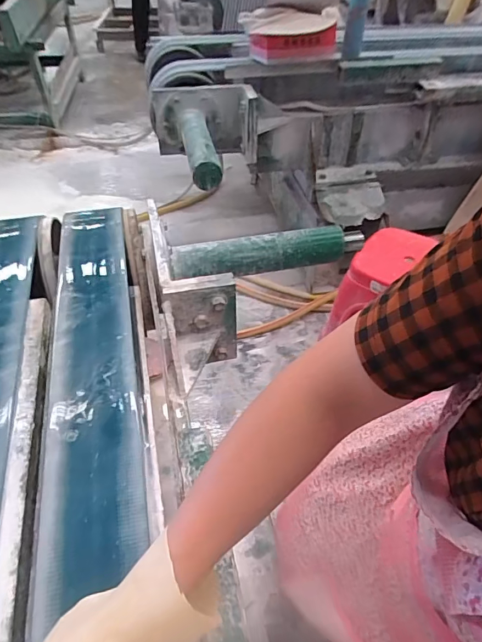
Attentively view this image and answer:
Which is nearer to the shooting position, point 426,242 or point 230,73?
point 426,242

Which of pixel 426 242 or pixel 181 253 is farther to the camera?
pixel 426 242

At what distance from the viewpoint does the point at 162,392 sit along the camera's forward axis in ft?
2.52

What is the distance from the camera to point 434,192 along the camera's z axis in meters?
2.04

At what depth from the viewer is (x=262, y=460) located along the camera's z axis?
29.3cm

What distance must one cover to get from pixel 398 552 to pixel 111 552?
12.72 inches

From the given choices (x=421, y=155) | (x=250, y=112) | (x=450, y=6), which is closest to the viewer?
(x=250, y=112)

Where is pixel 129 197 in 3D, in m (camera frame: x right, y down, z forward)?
(-0.641, -0.706, 2.572)

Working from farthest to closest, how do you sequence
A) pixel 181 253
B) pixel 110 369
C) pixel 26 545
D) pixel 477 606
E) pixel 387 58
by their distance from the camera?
pixel 387 58, pixel 181 253, pixel 110 369, pixel 26 545, pixel 477 606

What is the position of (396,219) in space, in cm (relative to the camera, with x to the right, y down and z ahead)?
(75.9, -49.0, 215.2)

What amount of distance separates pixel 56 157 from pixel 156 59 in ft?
3.90

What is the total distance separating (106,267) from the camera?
766 mm

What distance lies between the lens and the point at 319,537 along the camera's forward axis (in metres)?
0.62

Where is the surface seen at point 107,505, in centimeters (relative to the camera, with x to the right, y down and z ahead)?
(-14.6, 20.3, 46.8)

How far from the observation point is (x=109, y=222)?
0.89m

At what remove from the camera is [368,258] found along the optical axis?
1303mm

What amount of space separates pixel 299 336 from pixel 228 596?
1.37 metres

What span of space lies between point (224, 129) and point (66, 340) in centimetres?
127.9

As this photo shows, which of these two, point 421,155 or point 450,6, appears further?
point 450,6

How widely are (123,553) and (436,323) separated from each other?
14.98 inches

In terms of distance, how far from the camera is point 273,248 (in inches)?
40.06

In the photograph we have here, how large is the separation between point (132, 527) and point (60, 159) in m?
2.62

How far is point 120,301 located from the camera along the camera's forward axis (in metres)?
0.71
